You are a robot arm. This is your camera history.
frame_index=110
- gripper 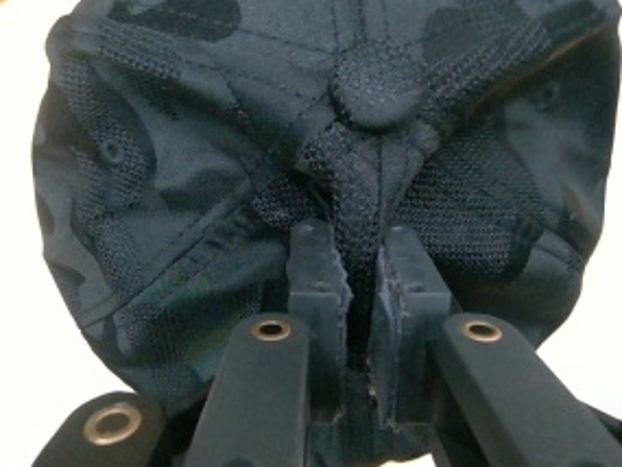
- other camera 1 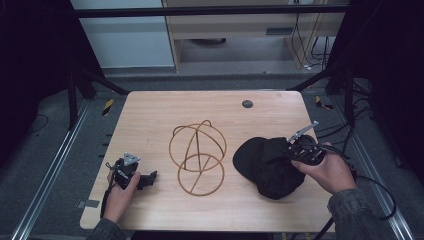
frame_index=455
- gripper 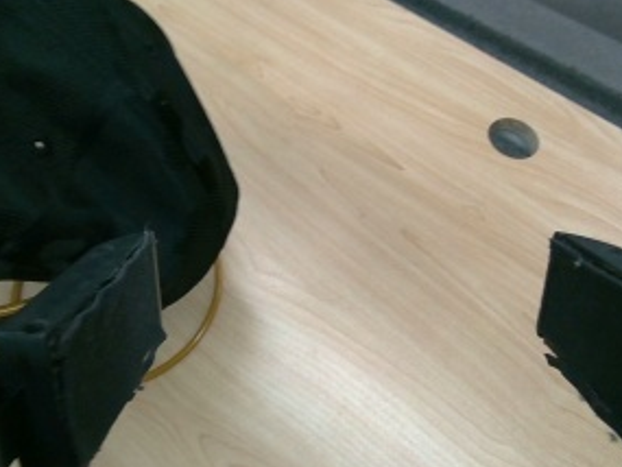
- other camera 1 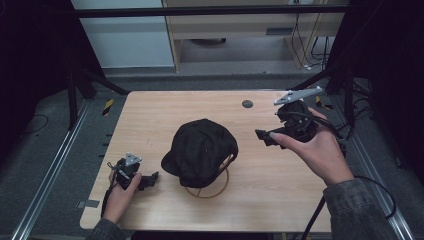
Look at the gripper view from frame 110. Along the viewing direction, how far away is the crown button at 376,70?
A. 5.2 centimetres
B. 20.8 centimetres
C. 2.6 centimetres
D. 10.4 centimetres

D. 10.4 centimetres

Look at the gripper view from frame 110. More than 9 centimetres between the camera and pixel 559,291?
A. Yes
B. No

A. Yes

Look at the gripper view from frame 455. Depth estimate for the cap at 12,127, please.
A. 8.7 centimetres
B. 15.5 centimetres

B. 15.5 centimetres

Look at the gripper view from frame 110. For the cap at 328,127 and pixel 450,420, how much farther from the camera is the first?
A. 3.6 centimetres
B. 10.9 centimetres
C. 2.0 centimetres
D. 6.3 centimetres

A. 3.6 centimetres

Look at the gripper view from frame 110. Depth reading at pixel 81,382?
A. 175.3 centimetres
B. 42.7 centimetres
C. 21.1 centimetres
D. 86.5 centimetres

C. 21.1 centimetres

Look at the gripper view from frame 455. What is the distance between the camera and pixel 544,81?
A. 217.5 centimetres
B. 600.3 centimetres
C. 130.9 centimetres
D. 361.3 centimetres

C. 130.9 centimetres

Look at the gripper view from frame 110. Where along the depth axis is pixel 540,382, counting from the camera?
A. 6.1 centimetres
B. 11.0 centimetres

A. 6.1 centimetres

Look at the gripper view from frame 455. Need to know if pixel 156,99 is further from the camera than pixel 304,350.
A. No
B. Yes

A. No

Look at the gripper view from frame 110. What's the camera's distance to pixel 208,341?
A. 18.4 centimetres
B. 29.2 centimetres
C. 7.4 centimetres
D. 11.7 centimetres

D. 11.7 centimetres

